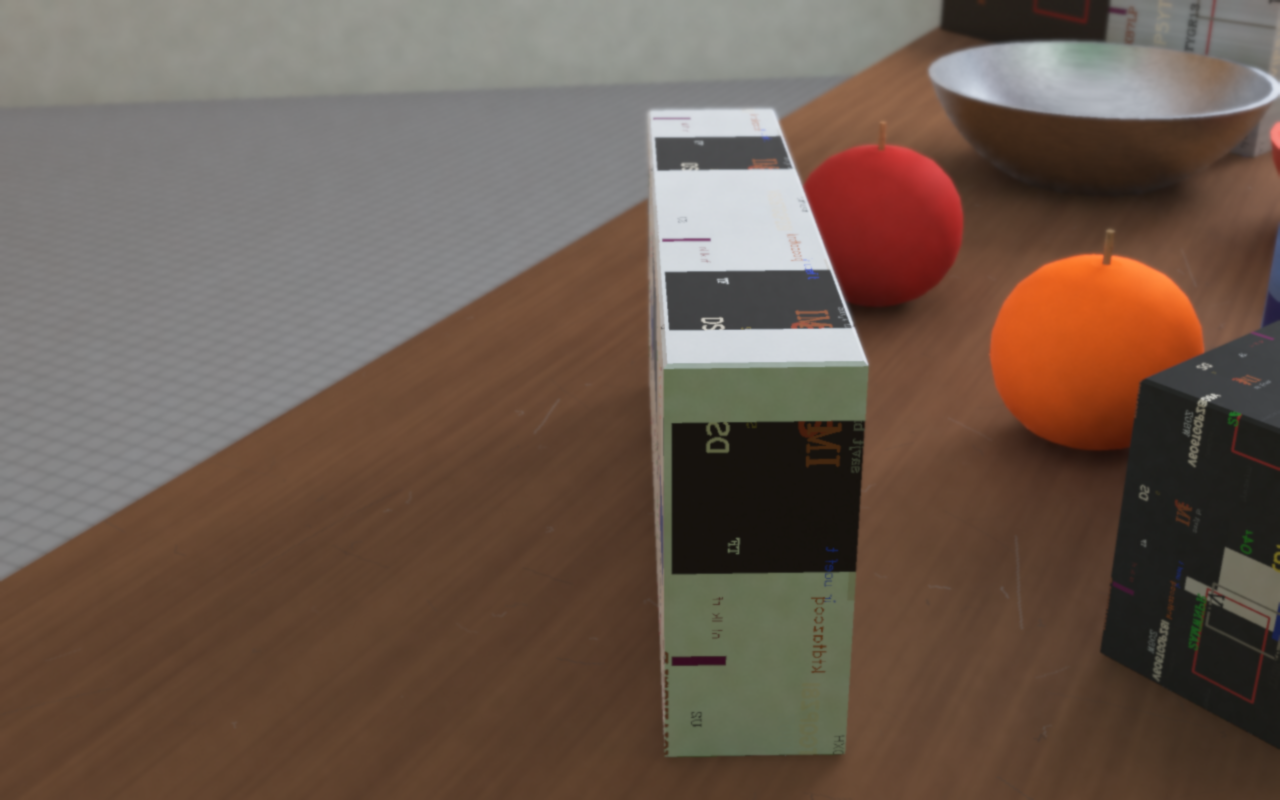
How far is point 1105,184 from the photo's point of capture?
66.6 cm

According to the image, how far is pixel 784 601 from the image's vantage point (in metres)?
0.31

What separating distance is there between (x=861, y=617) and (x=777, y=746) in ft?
0.20

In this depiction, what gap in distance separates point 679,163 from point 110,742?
0.21m

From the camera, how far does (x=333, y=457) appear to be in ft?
1.49

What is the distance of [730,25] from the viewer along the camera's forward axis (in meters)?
3.62

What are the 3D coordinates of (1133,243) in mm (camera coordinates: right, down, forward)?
(208, -66, 625)

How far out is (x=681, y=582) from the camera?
0.996ft

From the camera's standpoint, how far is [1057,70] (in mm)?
766

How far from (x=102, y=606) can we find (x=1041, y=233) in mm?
422

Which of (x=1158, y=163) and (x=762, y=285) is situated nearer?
(x=762, y=285)

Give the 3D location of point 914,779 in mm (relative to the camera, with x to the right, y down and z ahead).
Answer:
(58, 81, 316)

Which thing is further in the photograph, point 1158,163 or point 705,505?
point 1158,163

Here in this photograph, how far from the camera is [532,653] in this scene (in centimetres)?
35.9

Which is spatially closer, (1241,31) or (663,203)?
(663,203)

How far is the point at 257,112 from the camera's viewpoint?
3.43m

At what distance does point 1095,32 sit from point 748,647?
71.1cm
